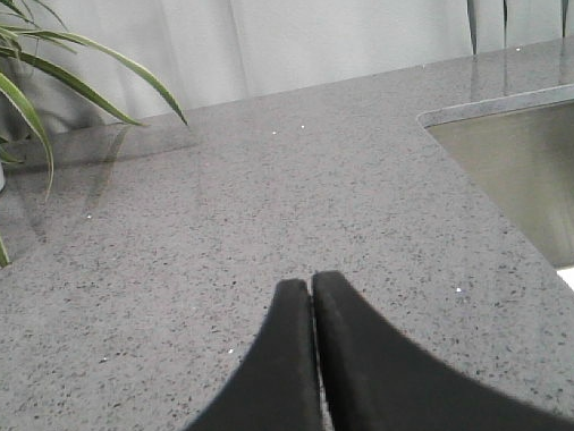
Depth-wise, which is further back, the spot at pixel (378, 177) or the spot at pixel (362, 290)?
Comparing the spot at pixel (362, 290) and the spot at pixel (378, 177), the more distant object is the spot at pixel (378, 177).

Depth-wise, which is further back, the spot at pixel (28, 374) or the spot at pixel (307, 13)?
Comparing the spot at pixel (307, 13) and the spot at pixel (28, 374), the more distant object is the spot at pixel (307, 13).

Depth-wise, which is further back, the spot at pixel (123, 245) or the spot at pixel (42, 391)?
Comparing the spot at pixel (42, 391) and the spot at pixel (123, 245), the more distant object is the spot at pixel (123, 245).

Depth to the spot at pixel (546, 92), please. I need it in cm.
The spot at pixel (546, 92) sits 53.5cm from the camera.

